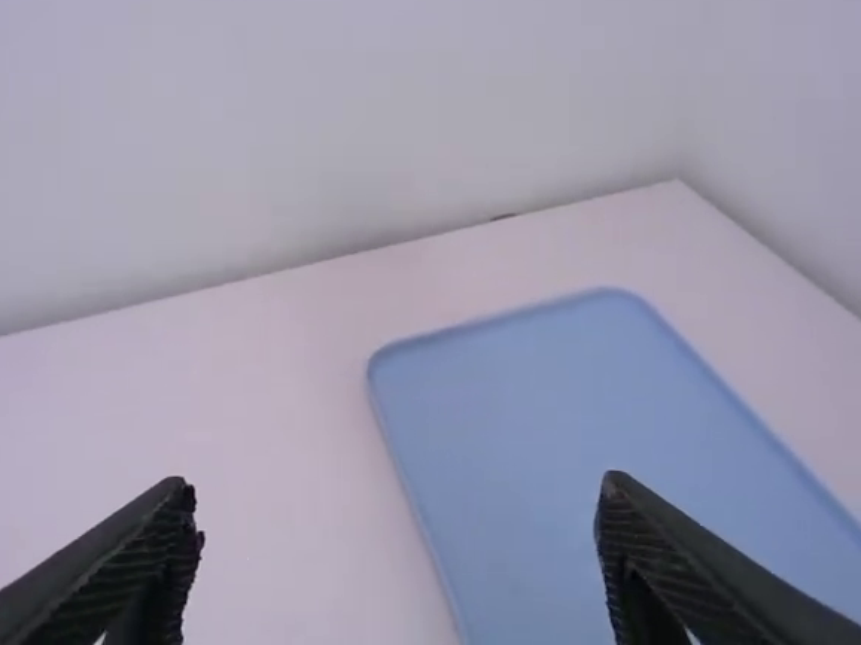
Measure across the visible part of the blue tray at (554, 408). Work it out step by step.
Physical size ≈ 28.8 cm
Edge pixels: (403, 484), (789, 452)
Size in pixels = √((789 - 403)² + (484 - 452)²) = 387 px
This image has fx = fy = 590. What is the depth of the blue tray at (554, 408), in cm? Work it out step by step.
Distance = focal length × physical size / size in pixels = 590 × 28.8 / 387 = 43.9 cm
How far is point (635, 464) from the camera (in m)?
0.427
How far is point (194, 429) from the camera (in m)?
0.453
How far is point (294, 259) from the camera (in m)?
0.610
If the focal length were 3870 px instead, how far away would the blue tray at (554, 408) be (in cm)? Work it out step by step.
Distance = focal length × physical size / size in pixels = 3870 × 28.8 / 387 = 288.0 cm
